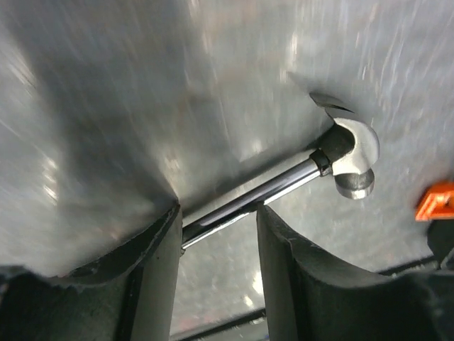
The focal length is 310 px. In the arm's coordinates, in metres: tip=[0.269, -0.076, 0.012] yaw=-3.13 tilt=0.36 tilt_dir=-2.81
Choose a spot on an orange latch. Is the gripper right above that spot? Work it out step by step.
Orange latch: pixel (452, 198)
Where the gripper would land: (213, 199)
Error right in the picture ≈ 0.208 m
Error up in the picture ≈ -0.077 m
Picture right, in the arm's axes = (cos(yaw), sin(yaw)) = (cos(-3.13), sin(-3.13)) = (-1.000, -0.012)
Picture up, in the arm's axes = (-sin(yaw), cos(yaw)) = (0.012, -1.000)
Move = error right × picture right + error up × picture up = 0.208 × (-1.000, -0.012) + (-0.077) × (0.012, -1.000) = (-0.209, 0.075) m
Goal = tip + move = (0.269, -0.076) + (-0.209, 0.075) = (0.060, -0.001) m
Length of the move = √((-0.209)² + 0.075²) = 0.222 m
Lined up (within 0.02 m)? 0.222 ≥ 0.02, so no
